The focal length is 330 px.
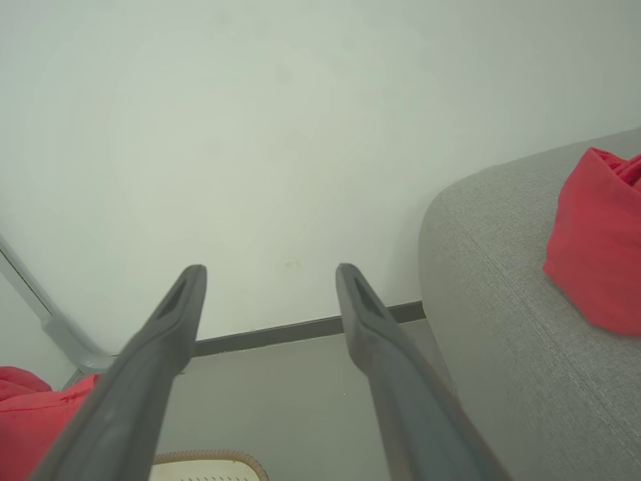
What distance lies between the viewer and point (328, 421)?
1.918 ft

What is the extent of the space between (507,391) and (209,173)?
1.773ft

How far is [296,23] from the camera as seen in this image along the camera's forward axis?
0.484 metres

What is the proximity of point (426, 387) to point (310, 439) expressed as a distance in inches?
23.48

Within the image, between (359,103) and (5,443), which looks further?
(359,103)

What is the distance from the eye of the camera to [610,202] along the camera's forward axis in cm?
23.5

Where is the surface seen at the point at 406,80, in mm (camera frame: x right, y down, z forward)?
(127, -240, 520)

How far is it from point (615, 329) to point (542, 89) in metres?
0.435

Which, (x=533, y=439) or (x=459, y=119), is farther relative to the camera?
(x=459, y=119)

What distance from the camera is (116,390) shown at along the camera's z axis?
60mm

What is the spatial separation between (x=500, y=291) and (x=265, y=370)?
570 mm

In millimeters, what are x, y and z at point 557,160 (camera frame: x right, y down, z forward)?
(306, -103, 456)

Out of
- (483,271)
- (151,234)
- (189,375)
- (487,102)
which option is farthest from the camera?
(189,375)

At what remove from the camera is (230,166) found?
1.918ft

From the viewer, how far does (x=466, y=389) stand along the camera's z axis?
1.292ft

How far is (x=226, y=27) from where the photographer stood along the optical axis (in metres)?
0.484

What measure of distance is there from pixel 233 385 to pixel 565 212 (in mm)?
690

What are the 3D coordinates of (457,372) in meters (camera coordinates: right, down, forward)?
(0.177, 0.171, 0.427)

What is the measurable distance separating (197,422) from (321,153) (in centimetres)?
60.6

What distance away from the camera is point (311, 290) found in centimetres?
71.6

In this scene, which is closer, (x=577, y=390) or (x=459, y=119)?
(x=577, y=390)

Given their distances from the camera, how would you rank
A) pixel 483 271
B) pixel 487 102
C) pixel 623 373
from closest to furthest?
pixel 623 373, pixel 483 271, pixel 487 102

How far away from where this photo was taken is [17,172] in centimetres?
58.8
